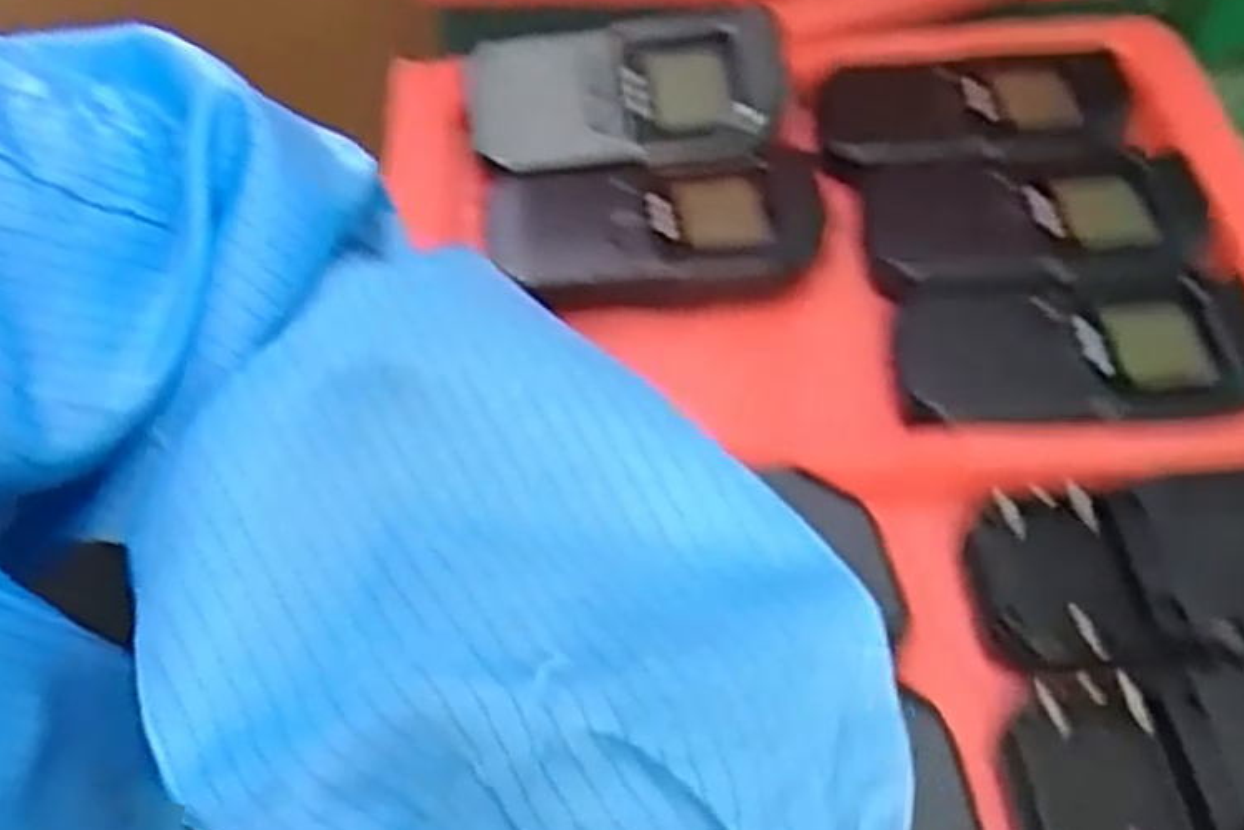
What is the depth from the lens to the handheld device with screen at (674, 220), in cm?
42.3
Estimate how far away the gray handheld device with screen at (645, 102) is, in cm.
43.8
